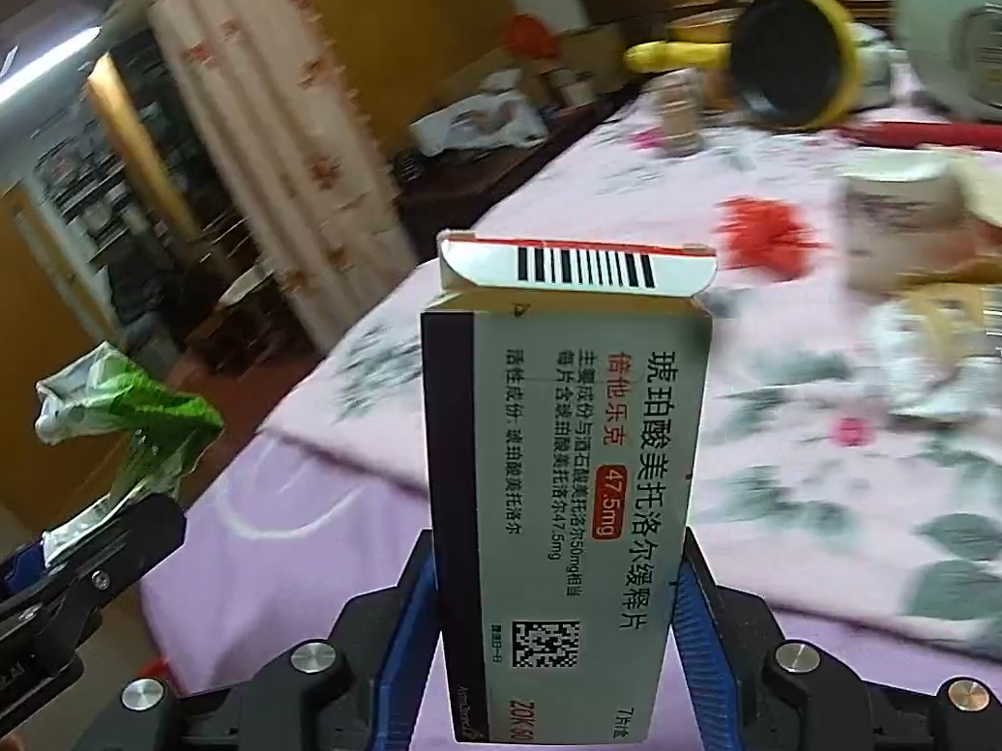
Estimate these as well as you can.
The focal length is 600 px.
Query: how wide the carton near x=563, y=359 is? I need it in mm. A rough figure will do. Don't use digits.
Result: Forty-three millimetres.
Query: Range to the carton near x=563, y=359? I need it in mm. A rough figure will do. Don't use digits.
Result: Eighty-eight millimetres.
